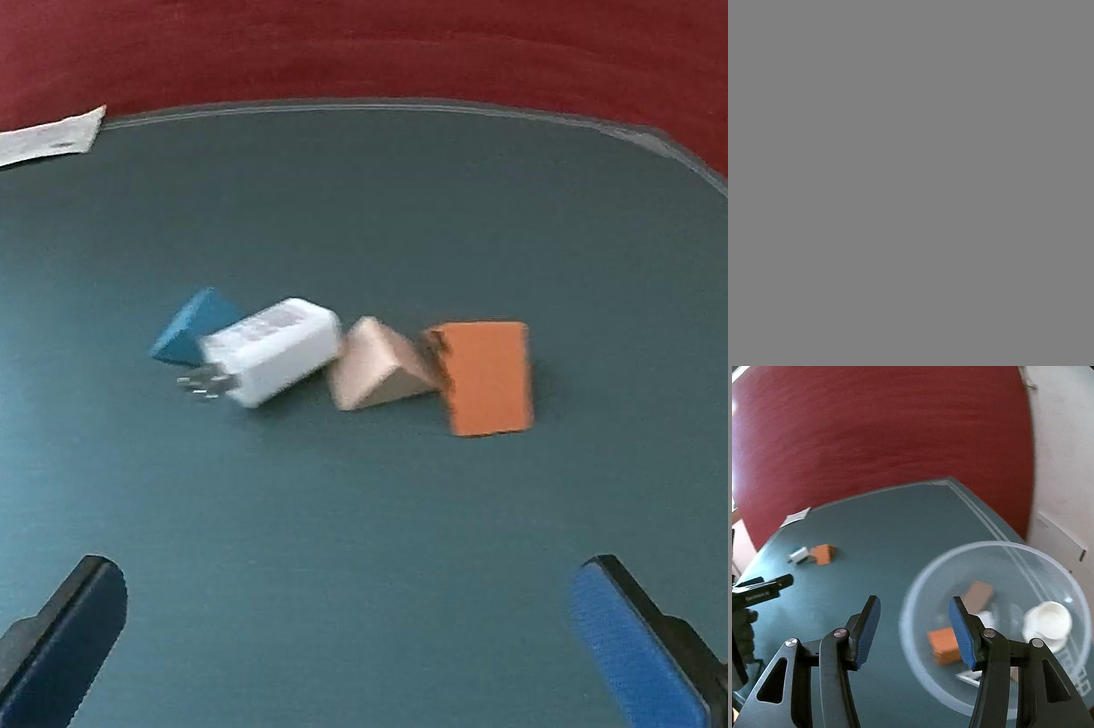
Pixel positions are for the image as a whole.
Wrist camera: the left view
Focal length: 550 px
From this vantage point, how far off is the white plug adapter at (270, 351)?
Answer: The depth is 199 millimetres.
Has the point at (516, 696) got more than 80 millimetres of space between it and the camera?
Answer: yep
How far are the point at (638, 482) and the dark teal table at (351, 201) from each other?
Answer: About 247 millimetres, straight-line.
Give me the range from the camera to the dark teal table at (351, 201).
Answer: Roughly 351 millimetres from the viewpoint.
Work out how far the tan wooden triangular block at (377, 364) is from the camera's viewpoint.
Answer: About 210 millimetres from the camera.
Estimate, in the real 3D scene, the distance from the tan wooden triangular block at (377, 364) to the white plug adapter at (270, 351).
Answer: Close to 41 millimetres.
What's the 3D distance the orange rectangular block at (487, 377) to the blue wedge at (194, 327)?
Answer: Somewhere around 120 millimetres.
